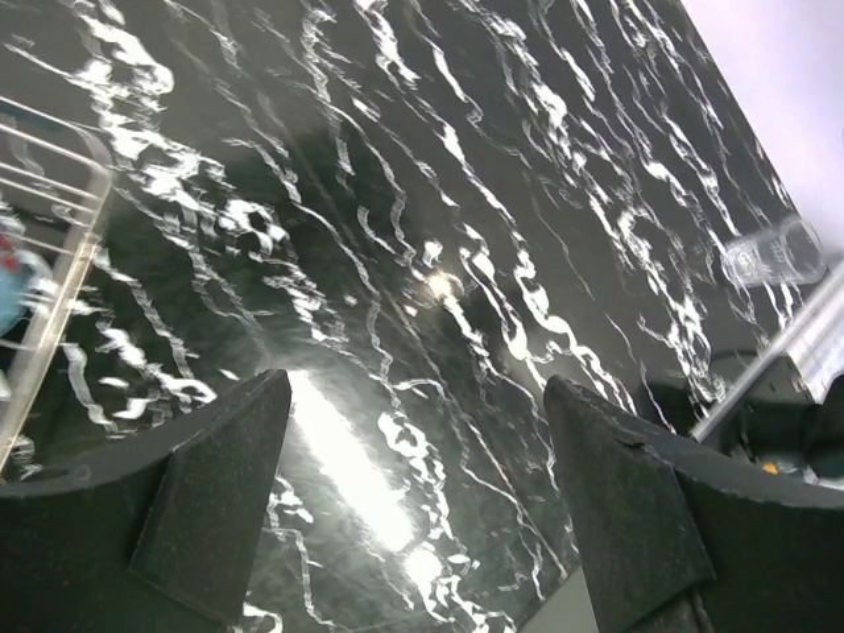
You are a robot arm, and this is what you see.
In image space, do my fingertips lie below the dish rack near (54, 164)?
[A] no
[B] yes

[B] yes

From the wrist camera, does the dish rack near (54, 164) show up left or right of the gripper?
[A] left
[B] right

[A] left

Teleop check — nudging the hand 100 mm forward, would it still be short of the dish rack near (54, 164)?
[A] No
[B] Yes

[B] Yes

